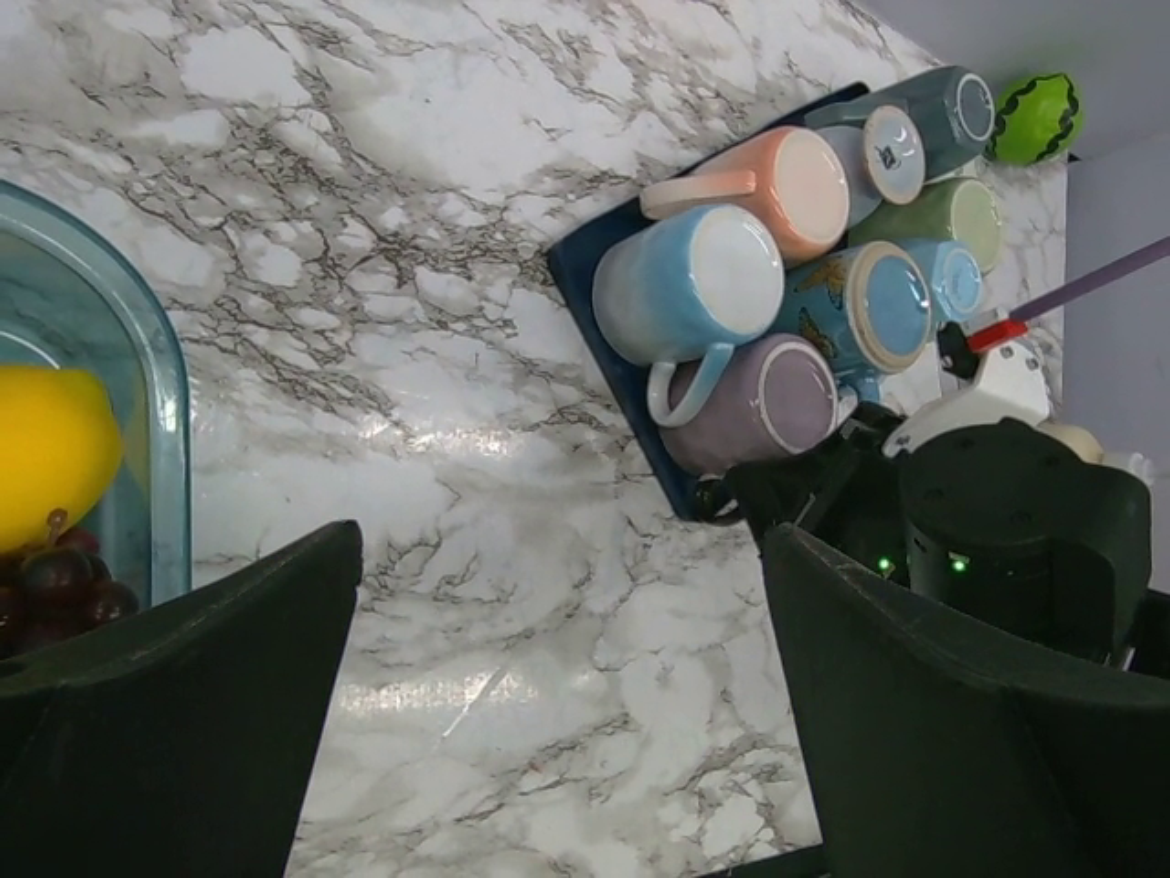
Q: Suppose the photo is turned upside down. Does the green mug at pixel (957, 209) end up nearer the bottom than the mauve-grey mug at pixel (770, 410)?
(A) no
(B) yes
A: B
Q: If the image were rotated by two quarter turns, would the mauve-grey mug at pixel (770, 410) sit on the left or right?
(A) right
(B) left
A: B
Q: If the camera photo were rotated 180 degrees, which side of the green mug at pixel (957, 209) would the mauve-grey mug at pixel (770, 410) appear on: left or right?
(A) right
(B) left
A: A
